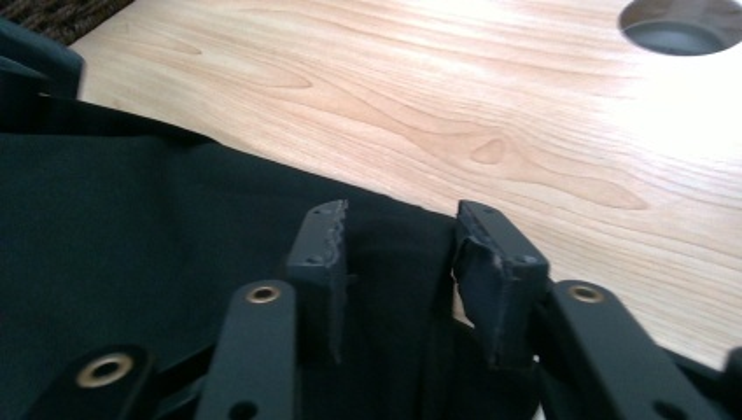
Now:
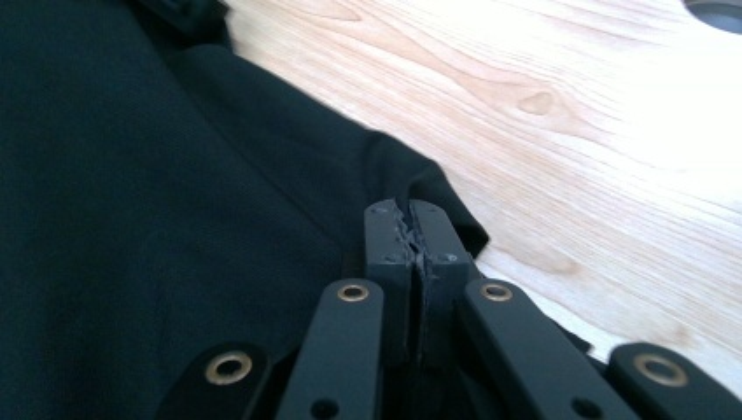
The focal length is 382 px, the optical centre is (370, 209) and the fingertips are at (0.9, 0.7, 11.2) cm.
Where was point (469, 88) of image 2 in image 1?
[422, 144]
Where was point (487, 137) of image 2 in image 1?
[443, 194]
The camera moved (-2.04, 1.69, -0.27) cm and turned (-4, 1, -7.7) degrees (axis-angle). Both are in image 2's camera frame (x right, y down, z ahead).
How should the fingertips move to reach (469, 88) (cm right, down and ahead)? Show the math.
Same point in image 1: (422, 144)
Lens distortion: small
Without the rotation = (422, 144) rotated by (4, -1, 7.7) degrees = (426, 124)
Shift in x = 426 − 469 = -43 px
Pixels from centre = 426 − 370 = 56 px
Depth = (focal length × move right − pixels from centre × move ahead) ÷ shift = (382 × (-2.04) − 56 × (-0.27)) ÷ (-43) = (-779.28 − (-15.12)) ÷ (-43) = -764.16 ÷ (-43) = 17.8 cm
Right of the camera = (x − centre x) × depth ÷ focal length = (469 − 370) × 17.8 ÷ 382 = 4.6 cm
Down from the camera = (y − centre y) × depth ÷ focal length = (88 − 209) × 17.8 ÷ 382 = -5.6 cm
Offset = (right, down, depth) − fingertips = (4.6, -5.6, 17.8) − (0.9, 0.7, 11.2) = (3.7, -6.3, 6.6) cm
Between the fingers? no
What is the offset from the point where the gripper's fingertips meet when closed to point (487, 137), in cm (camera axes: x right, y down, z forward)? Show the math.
Same point in image 1: (443, 194)
Lens distortion: small
Without the rotation = (443, 194) rotated by (4, -1, 7.7) degrees = (440, 177)
Shift in x = 440 − 487 = -47 px
Pixels from centre = 440 − 370 = 70 px
Depth = (focal length × move right − pixels from centre × move ahead) ÷ shift = (382 × (-2.04) − 70 × (-0.27)) ÷ (-47) = (-779.28 − (-18.9)) ÷ (-47) = -760.38 ÷ (-47) = 16.2 cm
Right of the camera = (x − centre x) × depth ÷ focal length = (487 − 370) × 16.2 ÷ 382 = 5.0 cm
Down from the camera = (y − centre y) × depth ÷ focal length = (137 − 209) × 16.2 ÷ 382 = -3.1 cm
Offset = (right, down, depth) − fingertips = (5.0, -3.1, 16.2) − (0.9, 0.7, 11.2) = (4.1, -3.8, 5.0) cm
Between the fingers? no
